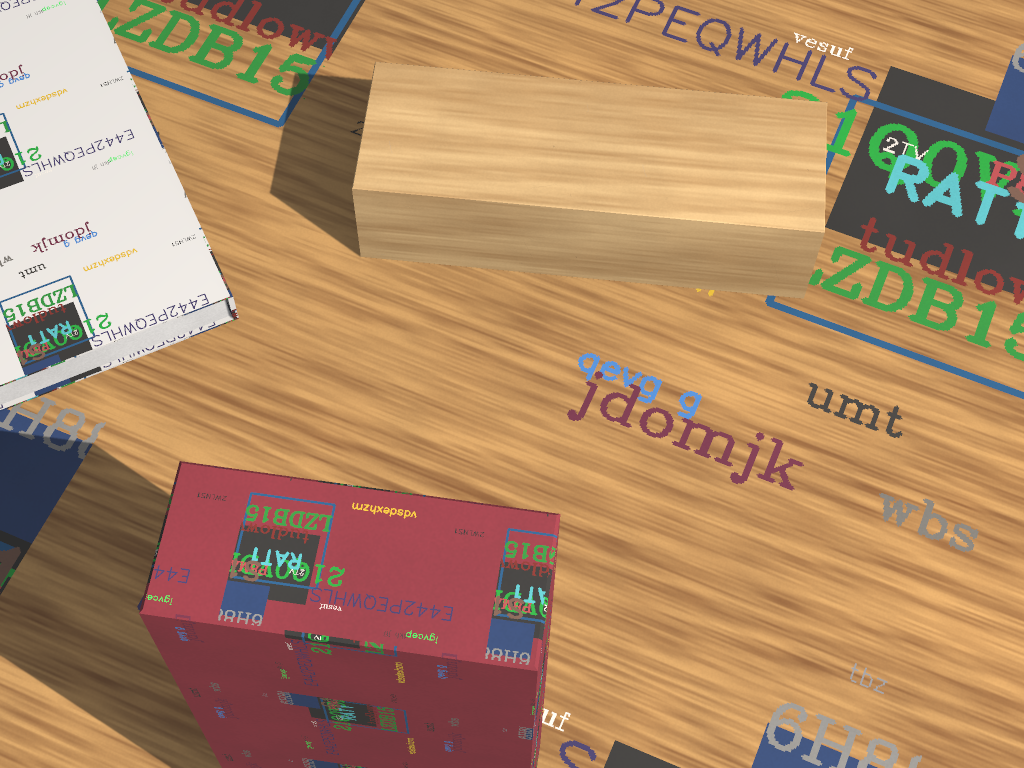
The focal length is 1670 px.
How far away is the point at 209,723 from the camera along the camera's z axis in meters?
0.43

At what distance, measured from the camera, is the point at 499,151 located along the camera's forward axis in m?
0.60

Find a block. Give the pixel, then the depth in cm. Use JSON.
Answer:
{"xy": [591, 179], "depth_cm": 59.1}

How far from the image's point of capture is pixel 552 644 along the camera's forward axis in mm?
557

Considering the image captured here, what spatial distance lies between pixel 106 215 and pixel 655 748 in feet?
0.91

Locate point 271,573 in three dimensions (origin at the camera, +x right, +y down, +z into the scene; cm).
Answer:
(-5.3, 4.2, 36.7)

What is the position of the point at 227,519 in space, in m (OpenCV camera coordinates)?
(-0.064, 0.030, 0.373)

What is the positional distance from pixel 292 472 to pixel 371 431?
32 millimetres

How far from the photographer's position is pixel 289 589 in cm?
36.6

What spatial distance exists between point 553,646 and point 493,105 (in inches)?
7.73

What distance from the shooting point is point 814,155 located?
597 millimetres

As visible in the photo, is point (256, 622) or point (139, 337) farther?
point (139, 337)

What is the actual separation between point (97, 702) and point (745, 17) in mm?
372

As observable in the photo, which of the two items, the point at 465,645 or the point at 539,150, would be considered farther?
the point at 539,150

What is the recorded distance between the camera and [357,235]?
633 mm

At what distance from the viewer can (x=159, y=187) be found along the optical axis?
2.041ft

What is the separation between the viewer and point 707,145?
0.60 m
